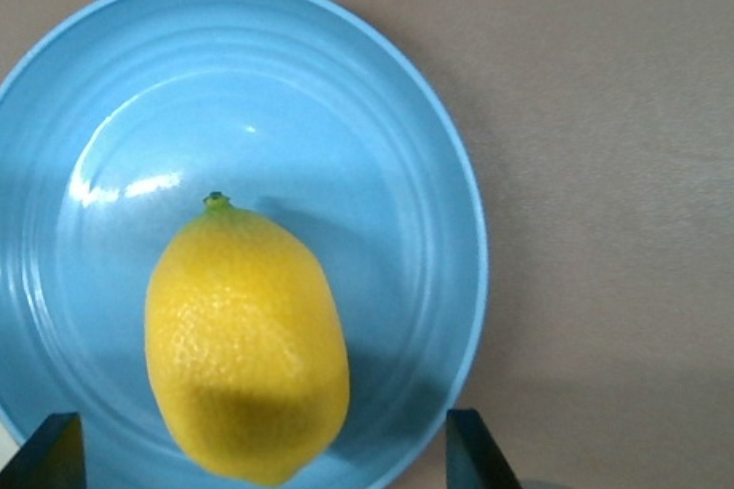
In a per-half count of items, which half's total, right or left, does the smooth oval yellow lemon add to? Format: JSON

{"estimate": "left"}

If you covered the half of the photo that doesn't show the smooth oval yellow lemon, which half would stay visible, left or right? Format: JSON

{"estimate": "left"}

